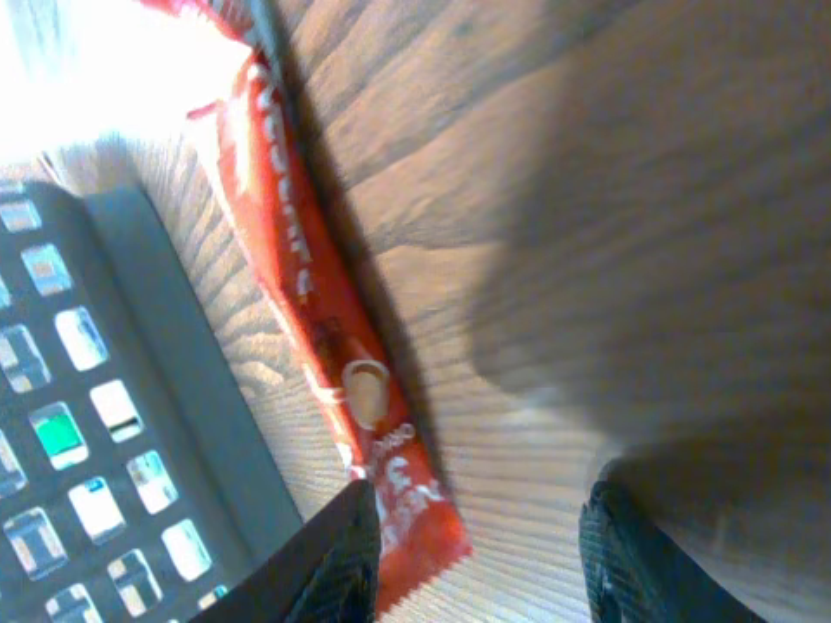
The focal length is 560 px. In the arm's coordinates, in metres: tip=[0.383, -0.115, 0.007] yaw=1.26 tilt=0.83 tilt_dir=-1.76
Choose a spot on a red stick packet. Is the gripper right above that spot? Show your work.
Red stick packet: at (251, 158)
Where the gripper would land: (536, 463)
Error right in the picture: about -0.074 m
Error up in the picture: about 0.044 m
Picture right, in the arm's axes = (cos(yaw), sin(yaw)) = (cos(1.26), sin(1.26)) = (0.306, 0.952)
Picture up, in the arm's axes = (-sin(yaw), cos(yaw)) = (-0.952, 0.306)
Move = error right * picture right + error up * picture up = -0.074 * (0.306, 0.952) + 0.044 * (-0.952, 0.306) = (-0.065, -0.057) m
Goal = tip + move = (0.383, -0.115) + (-0.065, -0.057) = (0.318, -0.172) m
Distance to move = sqrt((-0.065)^2 + (-0.057)^2) = 0.086 m
Lined up (within 0.02 m)? 0.086 >= 0.02, so no
